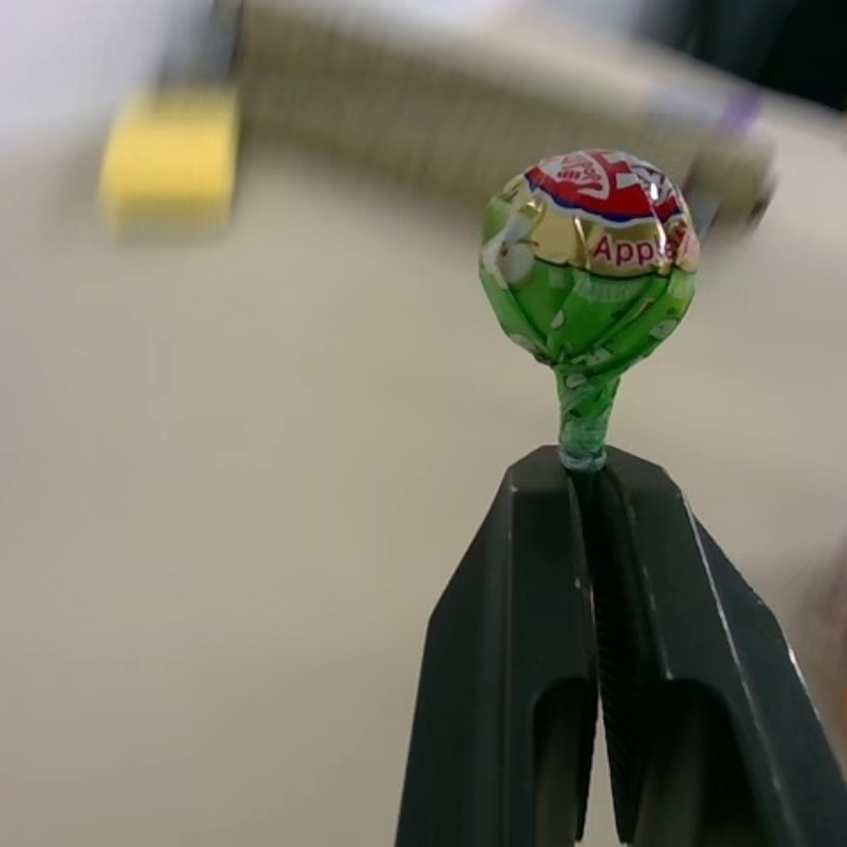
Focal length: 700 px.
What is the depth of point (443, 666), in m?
0.06
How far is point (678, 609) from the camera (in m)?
0.06
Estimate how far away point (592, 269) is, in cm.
7.7
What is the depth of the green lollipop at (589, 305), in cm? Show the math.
Physical size ≈ 2.4 cm
Edge pixels: (513, 340), (698, 256)
Size in pixels = √((698 − 513)² + (340 − 256)²) = 203 px
Depth = focal length × physical size ÷ size in pixels = 700 × 2.4 ÷ 203 = 8.3 cm
